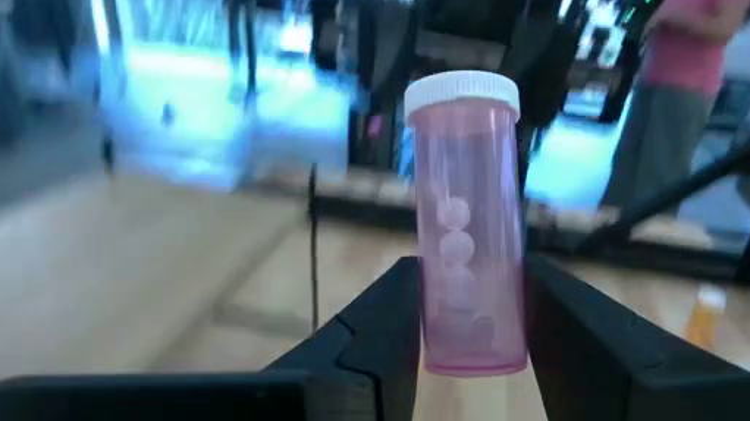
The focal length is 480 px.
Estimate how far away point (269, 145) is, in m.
3.070
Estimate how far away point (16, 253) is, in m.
0.306
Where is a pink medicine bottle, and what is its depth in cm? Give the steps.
Location: (461, 103)
Endpoints: (459, 72), (483, 375)
Apparent span = sqrt((483 - 459)^2 + (375 - 72)^2) = 304 px
Physical span: about 6.2 cm
Distance = focal length * physical span / apparent span = 480 * 6.2 / 304 = 9.8 cm
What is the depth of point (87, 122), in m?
3.294
